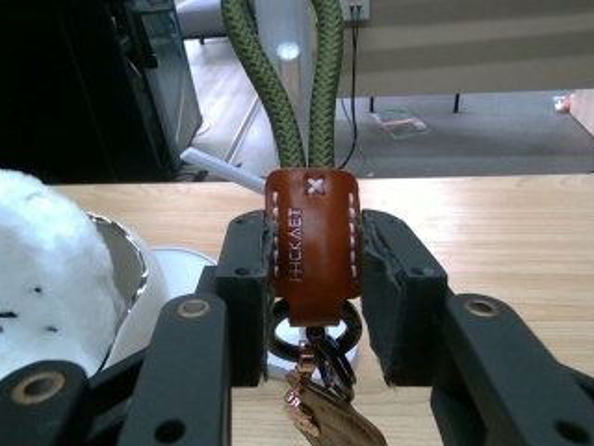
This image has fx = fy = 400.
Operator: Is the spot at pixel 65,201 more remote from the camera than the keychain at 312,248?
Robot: yes
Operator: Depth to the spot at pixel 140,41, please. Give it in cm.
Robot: 135.8 centimetres
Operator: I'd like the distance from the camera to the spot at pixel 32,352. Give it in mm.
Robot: 225 millimetres
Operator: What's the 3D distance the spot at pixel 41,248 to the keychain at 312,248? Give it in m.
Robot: 0.157 metres
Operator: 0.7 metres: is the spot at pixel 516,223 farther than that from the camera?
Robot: no
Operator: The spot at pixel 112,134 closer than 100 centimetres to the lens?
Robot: no
